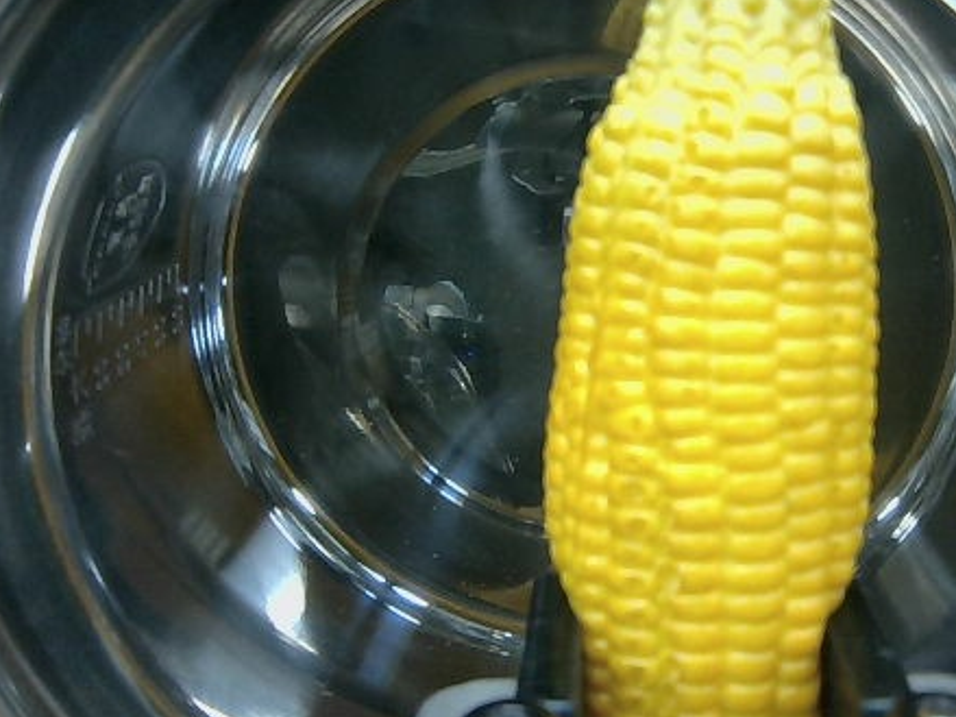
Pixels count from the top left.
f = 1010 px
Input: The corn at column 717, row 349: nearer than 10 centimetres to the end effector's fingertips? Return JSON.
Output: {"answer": true}
